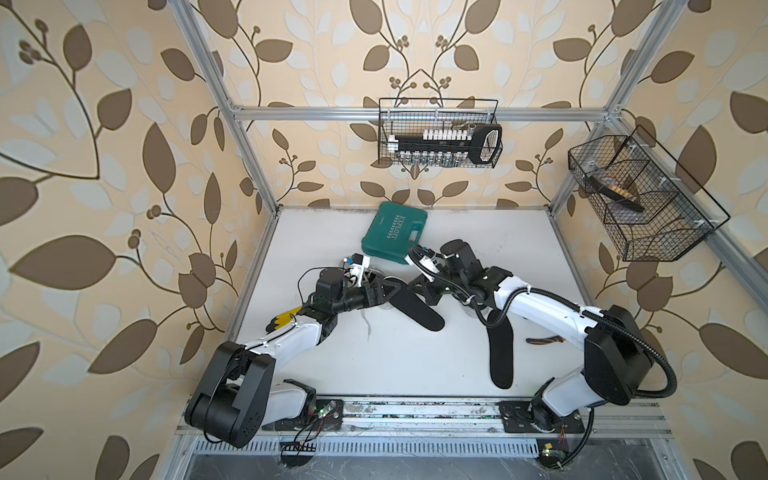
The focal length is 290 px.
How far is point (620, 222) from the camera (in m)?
0.762
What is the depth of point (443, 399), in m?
0.782
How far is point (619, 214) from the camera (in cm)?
73.6
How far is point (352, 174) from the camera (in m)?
1.134
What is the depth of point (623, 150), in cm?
84.9
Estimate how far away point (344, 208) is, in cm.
124.0
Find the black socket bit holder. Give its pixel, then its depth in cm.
(483, 145), 85.8 cm
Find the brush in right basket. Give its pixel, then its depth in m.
(612, 188), 0.763 m
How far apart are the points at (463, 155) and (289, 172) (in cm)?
66.1
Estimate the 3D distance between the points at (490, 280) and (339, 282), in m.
0.340
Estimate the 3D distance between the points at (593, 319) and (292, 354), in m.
0.520
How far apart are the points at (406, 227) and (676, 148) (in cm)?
77.6
